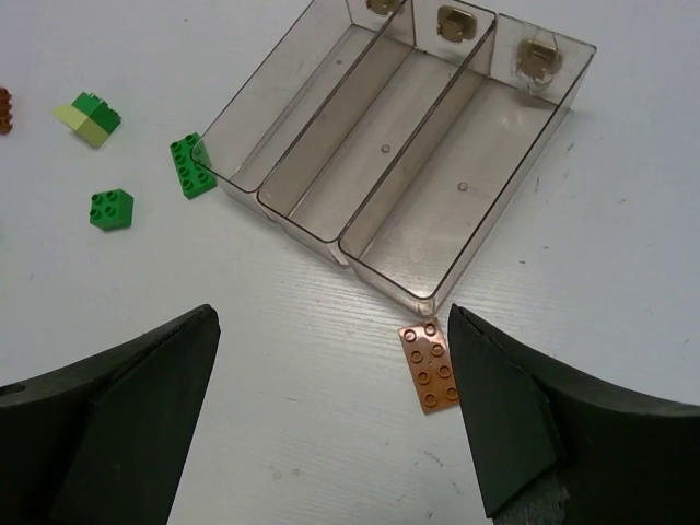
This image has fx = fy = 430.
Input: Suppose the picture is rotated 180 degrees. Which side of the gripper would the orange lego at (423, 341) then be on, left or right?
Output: left
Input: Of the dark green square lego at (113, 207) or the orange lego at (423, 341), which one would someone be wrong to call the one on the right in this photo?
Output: the dark green square lego
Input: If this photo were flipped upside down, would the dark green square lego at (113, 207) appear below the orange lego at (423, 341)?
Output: yes
